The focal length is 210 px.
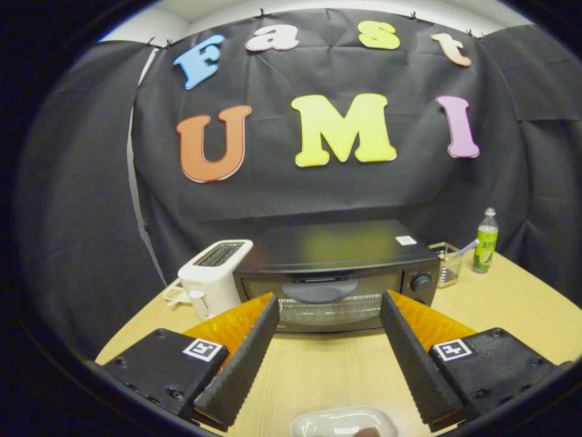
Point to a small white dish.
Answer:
(344, 426)

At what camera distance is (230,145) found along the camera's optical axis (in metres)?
0.69

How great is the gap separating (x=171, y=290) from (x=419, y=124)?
104.2 cm

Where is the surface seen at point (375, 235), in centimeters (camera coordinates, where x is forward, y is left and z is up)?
(39.1, -16.4, -4.0)

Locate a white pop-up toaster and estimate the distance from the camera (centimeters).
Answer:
[214, 277], 35.3 centimeters

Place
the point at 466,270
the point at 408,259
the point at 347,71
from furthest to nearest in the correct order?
the point at 347,71 → the point at 466,270 → the point at 408,259

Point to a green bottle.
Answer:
(485, 240)

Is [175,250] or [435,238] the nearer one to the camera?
[435,238]

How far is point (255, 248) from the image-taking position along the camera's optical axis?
15.53 inches

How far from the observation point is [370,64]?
1.878 feet

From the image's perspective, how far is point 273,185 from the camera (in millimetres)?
700

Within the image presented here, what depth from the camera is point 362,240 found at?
1.246 ft

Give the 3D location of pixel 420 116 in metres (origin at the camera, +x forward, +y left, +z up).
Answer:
(0.588, -0.457, 0.442)

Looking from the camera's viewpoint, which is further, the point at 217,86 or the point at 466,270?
the point at 217,86

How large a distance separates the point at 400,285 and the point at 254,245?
0.904ft

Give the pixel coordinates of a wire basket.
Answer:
(448,264)

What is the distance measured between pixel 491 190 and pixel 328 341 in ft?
2.91

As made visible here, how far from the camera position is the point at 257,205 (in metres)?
0.72

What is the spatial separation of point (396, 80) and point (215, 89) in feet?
2.34

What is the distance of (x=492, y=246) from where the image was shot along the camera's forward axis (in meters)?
0.37

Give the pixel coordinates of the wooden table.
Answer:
(518, 310)

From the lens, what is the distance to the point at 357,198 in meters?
0.68

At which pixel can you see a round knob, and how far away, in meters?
[421, 281], 0.257 meters
